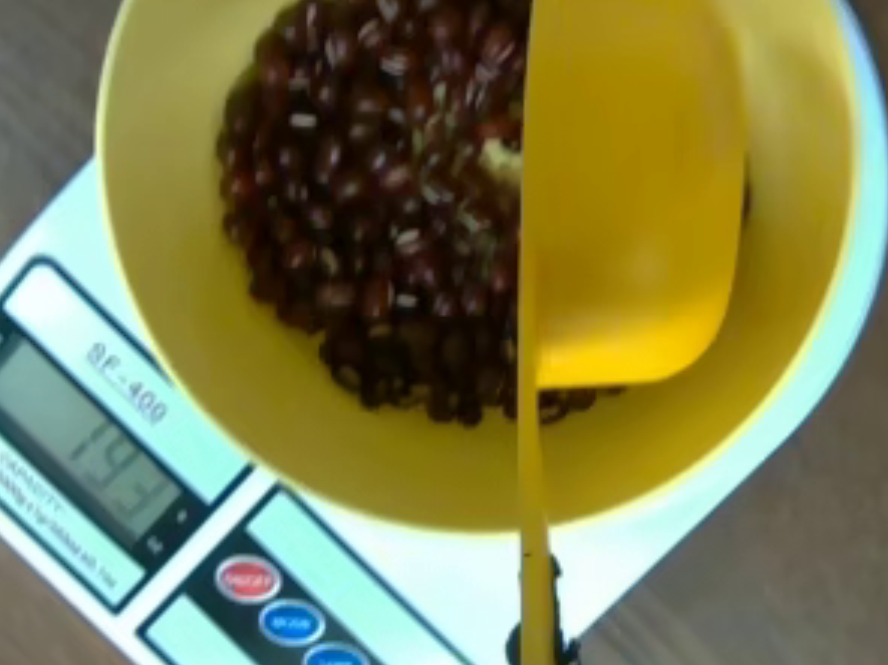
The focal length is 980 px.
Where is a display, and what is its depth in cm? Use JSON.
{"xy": [34, 392], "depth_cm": 22.4}
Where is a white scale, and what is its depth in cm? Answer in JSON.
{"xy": [308, 618], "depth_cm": 22.7}
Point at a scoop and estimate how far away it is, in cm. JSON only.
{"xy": [636, 109], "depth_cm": 14.5}
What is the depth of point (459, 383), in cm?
19.2
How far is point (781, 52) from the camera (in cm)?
15.7
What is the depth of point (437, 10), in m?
0.179
